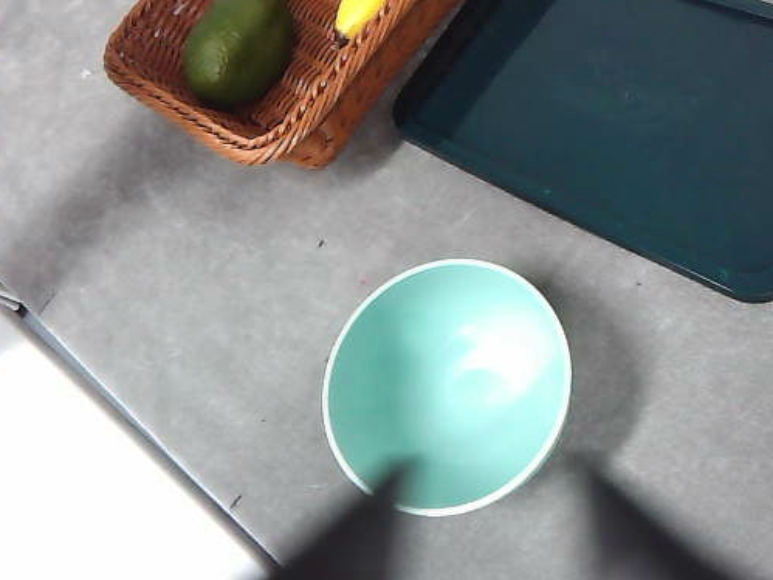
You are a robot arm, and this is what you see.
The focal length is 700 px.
Please say distance from gripper finger tip until the teal bowl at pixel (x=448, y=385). [cm]
25.3
Estimate the camera's range to the avocado. [cm]
45.8
Tell me which way, left or right, the TCP should go for the avocado.
left
